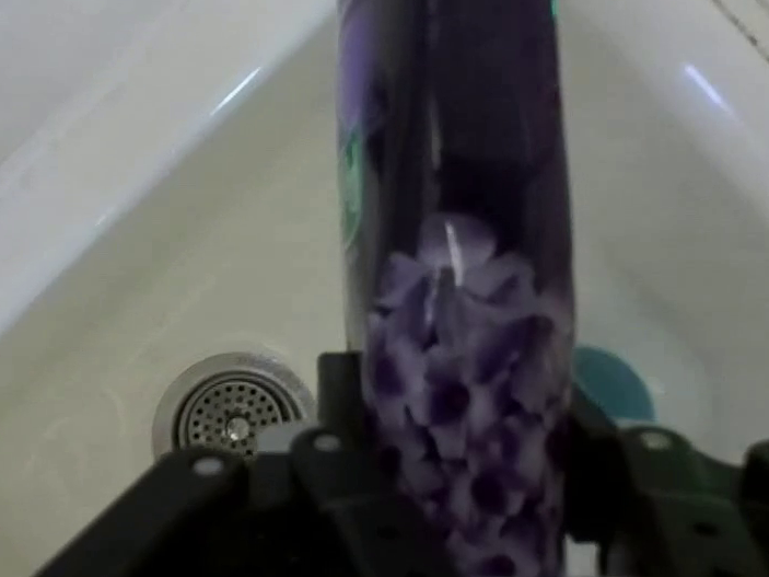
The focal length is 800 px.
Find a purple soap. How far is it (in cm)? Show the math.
Position in the image: (454, 181)
Edge pixels: (345, 247), (569, 238)
Size in the image = sqrt((569 - 345)^2 + (247 - 238)^2) = 224 px
Actual size ≈ 3.7 cm
Distance = focal length * actual size / size in the image = 800 * 3.7 / 224 = 13.2 cm
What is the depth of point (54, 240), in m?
0.36
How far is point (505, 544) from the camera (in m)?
0.13
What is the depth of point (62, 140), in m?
0.36
